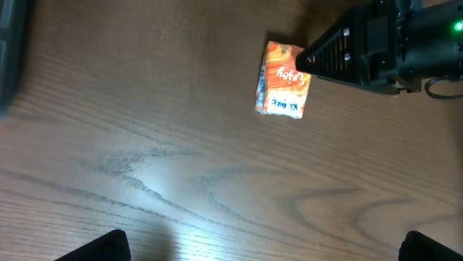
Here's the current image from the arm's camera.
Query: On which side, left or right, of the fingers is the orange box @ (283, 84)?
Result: right
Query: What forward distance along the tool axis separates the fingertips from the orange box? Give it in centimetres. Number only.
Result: 22.5
